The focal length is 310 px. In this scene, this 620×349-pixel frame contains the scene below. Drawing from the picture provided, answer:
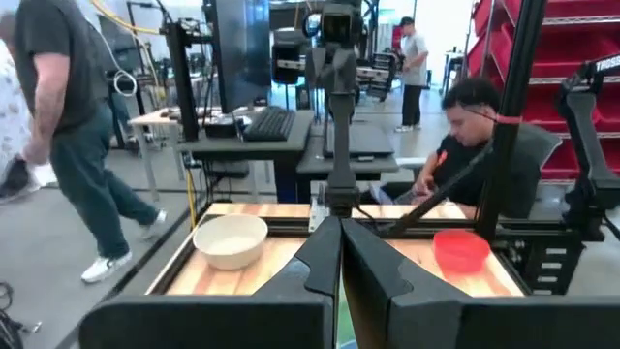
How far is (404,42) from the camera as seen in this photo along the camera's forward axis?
12.517 ft

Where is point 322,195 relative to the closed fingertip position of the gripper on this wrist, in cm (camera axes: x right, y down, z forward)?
(2.0, 3.6, 87.6)

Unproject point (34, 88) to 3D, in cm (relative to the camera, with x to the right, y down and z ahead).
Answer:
(-121.2, -38.8, 135.3)

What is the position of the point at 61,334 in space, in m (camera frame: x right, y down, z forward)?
(-1.327, 0.830, 1.641)

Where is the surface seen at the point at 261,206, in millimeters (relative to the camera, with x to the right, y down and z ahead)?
(-162, 89, 992)

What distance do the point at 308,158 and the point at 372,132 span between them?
0.379 m

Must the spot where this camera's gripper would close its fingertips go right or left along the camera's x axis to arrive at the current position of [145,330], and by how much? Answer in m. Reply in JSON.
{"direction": "left", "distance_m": 0.029}

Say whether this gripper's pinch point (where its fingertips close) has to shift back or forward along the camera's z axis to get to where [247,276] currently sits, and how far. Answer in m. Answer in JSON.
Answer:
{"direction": "forward", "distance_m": 0.581}

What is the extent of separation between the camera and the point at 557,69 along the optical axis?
6.239ft

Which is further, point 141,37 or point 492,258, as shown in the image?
point 141,37

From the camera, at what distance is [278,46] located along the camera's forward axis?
0.468m

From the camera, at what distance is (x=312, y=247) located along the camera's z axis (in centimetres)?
8.1

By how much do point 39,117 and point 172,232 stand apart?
4.522 ft

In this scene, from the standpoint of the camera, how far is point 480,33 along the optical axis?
2539 millimetres

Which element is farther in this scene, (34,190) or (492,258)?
(34,190)

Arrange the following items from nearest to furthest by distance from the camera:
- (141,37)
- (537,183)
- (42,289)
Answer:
(537,183) < (42,289) < (141,37)

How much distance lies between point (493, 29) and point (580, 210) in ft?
6.868

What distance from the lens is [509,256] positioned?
74.8cm

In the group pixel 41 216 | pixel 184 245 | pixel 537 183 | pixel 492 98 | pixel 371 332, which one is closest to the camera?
pixel 371 332

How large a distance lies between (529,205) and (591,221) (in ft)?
1.105

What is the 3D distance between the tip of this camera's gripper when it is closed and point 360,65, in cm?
39.9

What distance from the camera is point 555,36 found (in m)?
1.968

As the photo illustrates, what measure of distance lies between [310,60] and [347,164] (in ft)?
1.249

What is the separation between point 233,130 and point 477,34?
2462 millimetres

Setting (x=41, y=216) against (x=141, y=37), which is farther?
(x=141, y=37)

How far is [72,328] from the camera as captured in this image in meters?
1.680

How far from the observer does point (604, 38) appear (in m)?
1.903
